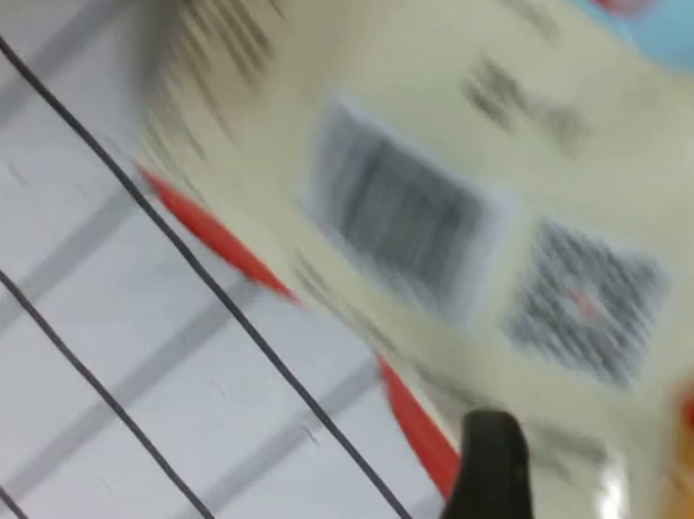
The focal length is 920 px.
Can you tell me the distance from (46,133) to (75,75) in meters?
0.019

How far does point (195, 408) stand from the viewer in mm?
278

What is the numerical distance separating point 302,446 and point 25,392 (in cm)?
8.7

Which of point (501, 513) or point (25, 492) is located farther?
point (25, 492)

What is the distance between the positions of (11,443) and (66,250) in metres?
0.064

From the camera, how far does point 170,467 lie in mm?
282

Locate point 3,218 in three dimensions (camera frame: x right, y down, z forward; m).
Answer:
(-0.101, -0.012, 0.279)

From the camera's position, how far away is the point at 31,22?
0.267 metres

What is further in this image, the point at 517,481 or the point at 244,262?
the point at 244,262

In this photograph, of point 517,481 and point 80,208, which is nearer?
point 517,481

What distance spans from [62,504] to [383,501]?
100 mm

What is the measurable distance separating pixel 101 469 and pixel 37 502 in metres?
0.024

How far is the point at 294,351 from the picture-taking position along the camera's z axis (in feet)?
0.882

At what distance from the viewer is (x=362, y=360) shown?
265 millimetres

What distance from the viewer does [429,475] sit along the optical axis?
0.266 metres

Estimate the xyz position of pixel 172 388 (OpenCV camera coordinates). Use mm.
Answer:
(-52, 38, 278)

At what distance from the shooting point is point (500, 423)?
0.351ft

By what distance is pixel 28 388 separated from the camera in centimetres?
28.7

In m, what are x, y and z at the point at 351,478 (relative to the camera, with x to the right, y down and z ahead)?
(0.001, 0.064, 0.272)

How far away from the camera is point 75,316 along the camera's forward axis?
0.280m
